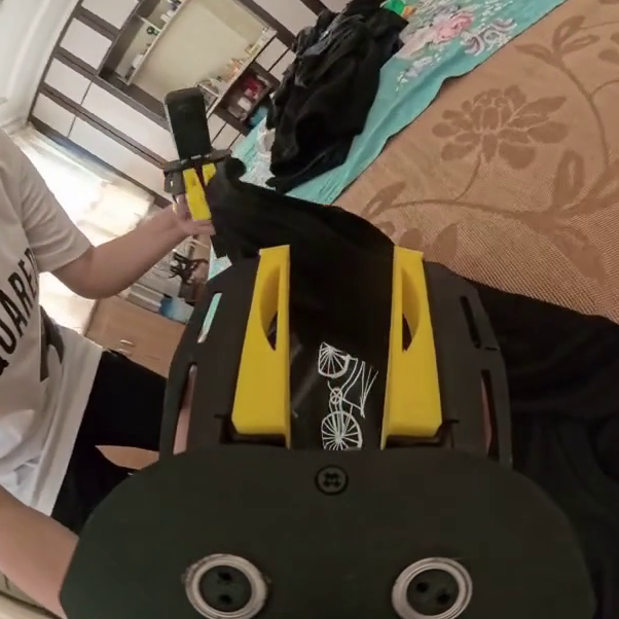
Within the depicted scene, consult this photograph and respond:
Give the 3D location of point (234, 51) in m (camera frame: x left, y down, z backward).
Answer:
(0.913, -2.824, -2.331)

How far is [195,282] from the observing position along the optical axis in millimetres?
2873

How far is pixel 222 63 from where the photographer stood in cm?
241.1

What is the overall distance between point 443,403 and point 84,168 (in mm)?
4115

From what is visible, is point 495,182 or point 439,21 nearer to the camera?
point 495,182

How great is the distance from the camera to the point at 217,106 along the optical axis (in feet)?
8.712

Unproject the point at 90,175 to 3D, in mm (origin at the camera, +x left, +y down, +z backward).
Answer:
(2713, -1477, -2679)

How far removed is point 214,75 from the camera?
2511 mm

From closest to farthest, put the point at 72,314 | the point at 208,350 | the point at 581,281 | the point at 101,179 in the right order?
the point at 208,350 < the point at 581,281 < the point at 72,314 < the point at 101,179

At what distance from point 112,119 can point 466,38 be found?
148.63 inches

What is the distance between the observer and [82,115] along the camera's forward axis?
7.311 ft

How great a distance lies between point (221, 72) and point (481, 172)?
11.819ft

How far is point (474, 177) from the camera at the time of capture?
0.867ft

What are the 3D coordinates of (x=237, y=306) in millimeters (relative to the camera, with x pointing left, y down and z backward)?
(23, 0, -91)

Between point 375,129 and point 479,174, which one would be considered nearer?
point 479,174

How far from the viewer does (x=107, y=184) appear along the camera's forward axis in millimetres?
2842

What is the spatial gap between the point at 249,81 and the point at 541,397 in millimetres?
3602

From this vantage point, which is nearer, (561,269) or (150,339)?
(561,269)

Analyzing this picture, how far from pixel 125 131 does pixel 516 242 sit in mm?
3925

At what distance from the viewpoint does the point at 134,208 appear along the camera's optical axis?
10.085 feet

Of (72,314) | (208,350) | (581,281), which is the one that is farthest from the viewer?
(72,314)

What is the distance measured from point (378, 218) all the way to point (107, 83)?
3.761m

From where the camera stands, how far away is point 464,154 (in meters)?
0.283
